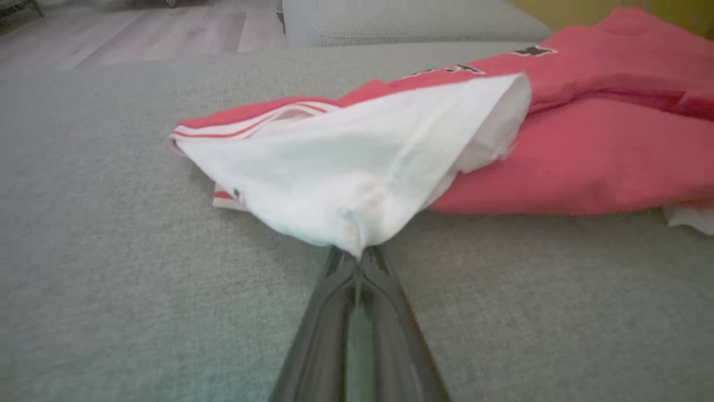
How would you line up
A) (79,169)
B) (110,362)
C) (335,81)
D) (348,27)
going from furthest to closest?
(348,27) > (335,81) > (79,169) > (110,362)

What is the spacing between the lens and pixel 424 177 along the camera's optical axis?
93mm

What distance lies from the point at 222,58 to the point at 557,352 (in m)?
0.322

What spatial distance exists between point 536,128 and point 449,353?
0.107 m

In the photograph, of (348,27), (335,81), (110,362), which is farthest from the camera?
(348,27)

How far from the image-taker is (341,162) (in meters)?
0.096

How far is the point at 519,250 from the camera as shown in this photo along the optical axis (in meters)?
0.117

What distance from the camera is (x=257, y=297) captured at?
10.0 centimetres

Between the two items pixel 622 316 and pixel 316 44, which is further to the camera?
pixel 316 44

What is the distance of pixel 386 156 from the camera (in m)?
0.093

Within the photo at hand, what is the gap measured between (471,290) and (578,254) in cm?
5.6

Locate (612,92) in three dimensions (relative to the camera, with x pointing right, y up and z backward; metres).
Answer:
(0.135, 0.064, -0.138)

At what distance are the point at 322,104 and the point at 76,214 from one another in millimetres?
126

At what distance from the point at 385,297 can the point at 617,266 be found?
116 millimetres

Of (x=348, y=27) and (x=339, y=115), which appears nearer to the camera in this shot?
(x=339, y=115)

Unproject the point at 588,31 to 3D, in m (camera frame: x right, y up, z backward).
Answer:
(0.192, 0.150, -0.214)

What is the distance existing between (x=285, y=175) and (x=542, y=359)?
113 millimetres

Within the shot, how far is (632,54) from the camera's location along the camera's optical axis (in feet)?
0.586

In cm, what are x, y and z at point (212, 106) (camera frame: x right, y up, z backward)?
(-9.7, 7.2, -18.1)

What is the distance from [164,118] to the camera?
6.79 inches

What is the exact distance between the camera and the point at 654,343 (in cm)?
9.7

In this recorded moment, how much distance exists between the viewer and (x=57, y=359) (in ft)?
0.273

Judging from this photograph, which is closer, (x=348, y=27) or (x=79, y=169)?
(x=79, y=169)
